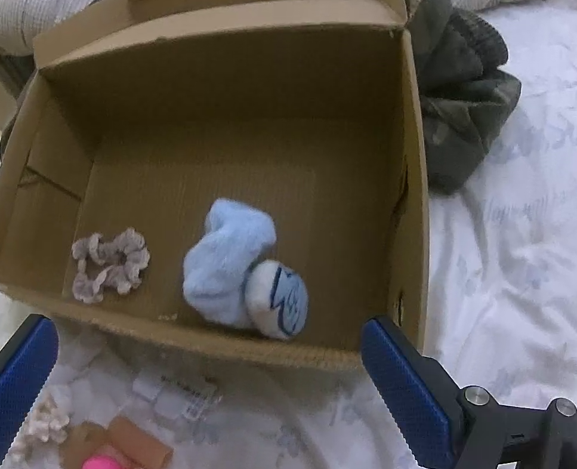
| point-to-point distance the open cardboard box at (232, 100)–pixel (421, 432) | 259mm |
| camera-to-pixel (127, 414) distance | 216mm |
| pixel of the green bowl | green bowl not found |
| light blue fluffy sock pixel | (226, 267) |
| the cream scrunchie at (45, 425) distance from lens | 210mm |
